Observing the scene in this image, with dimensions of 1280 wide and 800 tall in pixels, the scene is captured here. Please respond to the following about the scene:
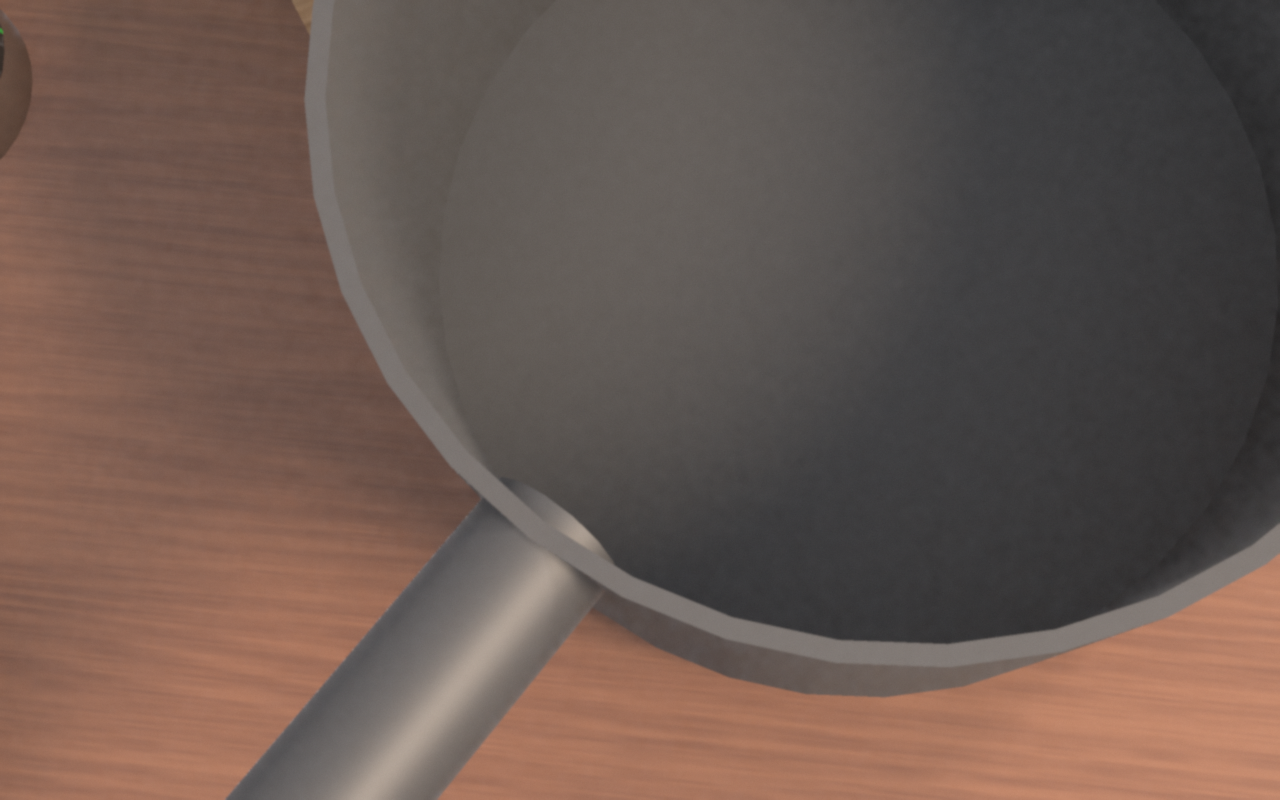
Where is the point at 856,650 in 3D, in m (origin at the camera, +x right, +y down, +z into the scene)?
(0.029, 0.033, 0.240)

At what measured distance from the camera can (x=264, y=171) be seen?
14.19 inches

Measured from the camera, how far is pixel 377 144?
11.60 inches

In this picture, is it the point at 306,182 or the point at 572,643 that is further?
the point at 306,182

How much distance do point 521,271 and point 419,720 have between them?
13.1cm

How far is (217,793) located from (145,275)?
101 mm

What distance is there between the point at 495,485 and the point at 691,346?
0.341 ft

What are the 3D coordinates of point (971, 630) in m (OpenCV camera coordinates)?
(0.060, 0.042, 0.330)

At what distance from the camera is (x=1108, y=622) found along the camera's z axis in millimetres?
239

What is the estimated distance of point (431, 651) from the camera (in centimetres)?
23.9

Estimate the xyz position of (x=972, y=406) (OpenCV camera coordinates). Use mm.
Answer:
(62, 1, 339)

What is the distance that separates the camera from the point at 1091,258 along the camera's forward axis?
34.5cm

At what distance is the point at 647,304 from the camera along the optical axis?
34.7 cm

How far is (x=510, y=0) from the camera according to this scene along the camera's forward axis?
13.56 inches

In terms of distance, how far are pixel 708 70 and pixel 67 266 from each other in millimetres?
132

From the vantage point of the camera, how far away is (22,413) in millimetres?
351

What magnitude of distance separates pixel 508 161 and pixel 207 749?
12.5 cm

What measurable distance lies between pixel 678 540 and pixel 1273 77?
0.137m

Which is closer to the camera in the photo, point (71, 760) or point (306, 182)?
point (71, 760)

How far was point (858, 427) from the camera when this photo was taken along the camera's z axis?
0.339 metres
